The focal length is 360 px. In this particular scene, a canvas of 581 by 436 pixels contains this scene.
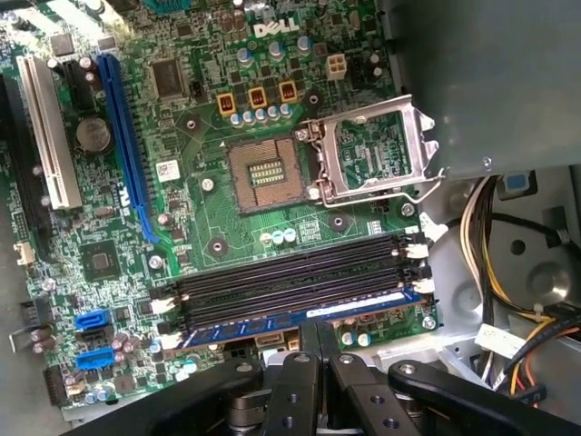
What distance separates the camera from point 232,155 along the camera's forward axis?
213 millimetres

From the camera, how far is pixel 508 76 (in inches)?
5.04

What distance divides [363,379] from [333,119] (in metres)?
0.147

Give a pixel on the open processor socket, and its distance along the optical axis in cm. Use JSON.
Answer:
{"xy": [268, 173], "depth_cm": 21.5}

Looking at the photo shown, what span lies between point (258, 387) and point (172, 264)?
0.131 meters

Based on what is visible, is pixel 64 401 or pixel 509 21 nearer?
pixel 509 21

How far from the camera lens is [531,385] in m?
0.206

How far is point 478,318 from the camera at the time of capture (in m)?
0.235

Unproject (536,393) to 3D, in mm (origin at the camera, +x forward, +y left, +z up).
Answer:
(203, -140, -98)

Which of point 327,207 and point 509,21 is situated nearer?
point 509,21

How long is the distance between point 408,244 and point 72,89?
21.4 centimetres

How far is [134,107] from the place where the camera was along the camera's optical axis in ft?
0.696

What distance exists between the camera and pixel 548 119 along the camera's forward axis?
0.114 m

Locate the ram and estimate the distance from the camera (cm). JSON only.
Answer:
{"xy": [237, 325], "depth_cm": 20.6}

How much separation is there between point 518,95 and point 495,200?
0.120 metres

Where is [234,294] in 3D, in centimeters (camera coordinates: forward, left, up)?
(21.6, 3.4, -4.4)

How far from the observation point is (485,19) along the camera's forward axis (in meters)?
0.134

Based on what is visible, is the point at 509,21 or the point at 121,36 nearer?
the point at 509,21

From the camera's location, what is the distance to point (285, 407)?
0.276ft
